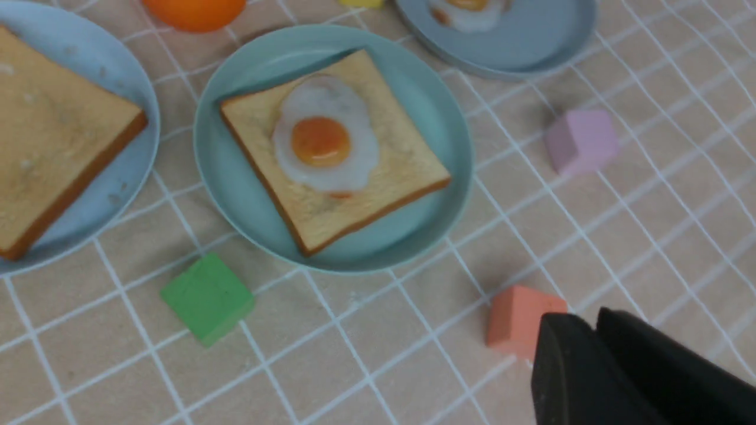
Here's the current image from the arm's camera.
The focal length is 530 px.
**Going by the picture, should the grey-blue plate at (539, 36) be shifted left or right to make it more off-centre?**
Right.

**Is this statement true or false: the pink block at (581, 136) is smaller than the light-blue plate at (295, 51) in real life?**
True.

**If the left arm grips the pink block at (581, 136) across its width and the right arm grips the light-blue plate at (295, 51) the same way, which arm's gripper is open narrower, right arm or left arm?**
Left arm.

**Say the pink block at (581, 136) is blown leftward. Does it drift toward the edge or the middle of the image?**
The middle.

